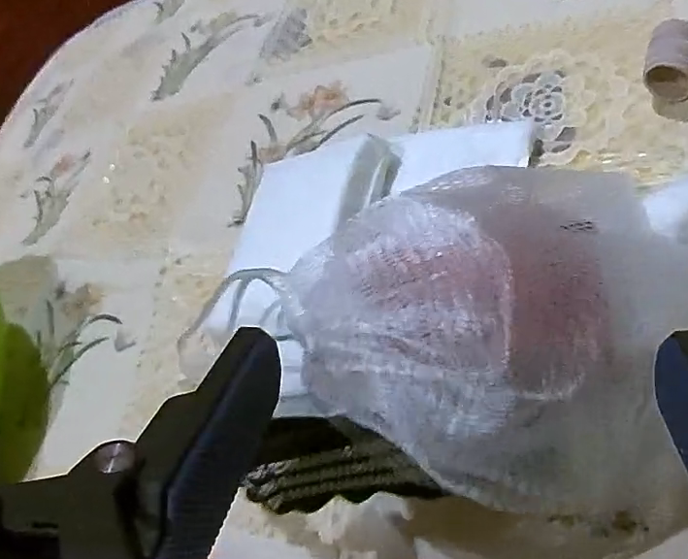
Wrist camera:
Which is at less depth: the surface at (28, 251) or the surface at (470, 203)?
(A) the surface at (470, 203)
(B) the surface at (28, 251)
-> (A) the surface at (470, 203)
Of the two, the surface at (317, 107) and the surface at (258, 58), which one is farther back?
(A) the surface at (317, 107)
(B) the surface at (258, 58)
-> (B) the surface at (258, 58)
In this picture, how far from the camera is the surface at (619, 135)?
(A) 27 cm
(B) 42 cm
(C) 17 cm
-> (C) 17 cm
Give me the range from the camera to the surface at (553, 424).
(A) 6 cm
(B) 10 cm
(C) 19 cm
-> (B) 10 cm
